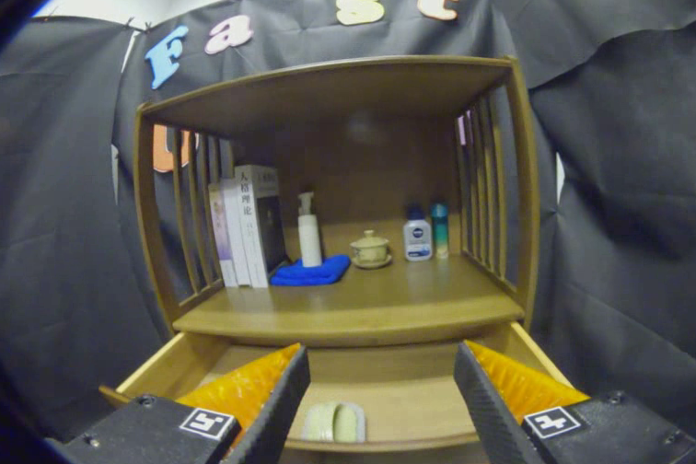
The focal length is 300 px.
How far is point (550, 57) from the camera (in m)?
0.715
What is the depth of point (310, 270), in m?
0.579
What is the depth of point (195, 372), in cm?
35.5
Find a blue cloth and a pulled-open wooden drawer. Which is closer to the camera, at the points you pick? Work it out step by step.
Blue cloth: at (294, 276), depth ≈ 56.6 cm
Pulled-open wooden drawer: at (417, 412), depth ≈ 32.0 cm
Comparison: 32.0 < 56.6
Answer: pulled-open wooden drawer
